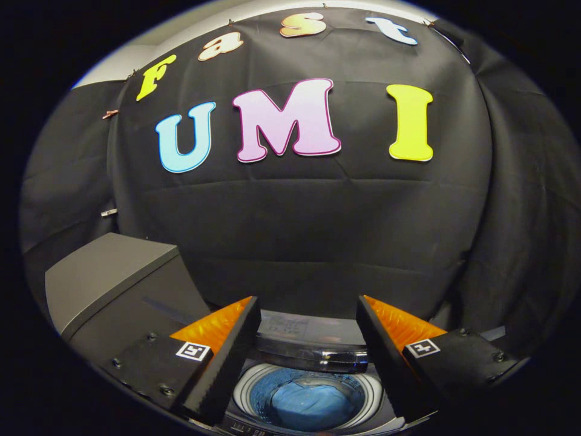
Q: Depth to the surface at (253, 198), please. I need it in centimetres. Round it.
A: 71 centimetres.
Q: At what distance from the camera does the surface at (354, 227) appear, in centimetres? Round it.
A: 67 centimetres.
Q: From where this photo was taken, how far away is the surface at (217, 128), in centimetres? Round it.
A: 64 centimetres.
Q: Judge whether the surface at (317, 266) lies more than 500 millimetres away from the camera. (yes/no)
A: Yes.
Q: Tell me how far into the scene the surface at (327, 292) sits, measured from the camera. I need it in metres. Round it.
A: 0.79 metres.
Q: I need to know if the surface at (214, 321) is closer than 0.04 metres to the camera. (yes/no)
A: No.
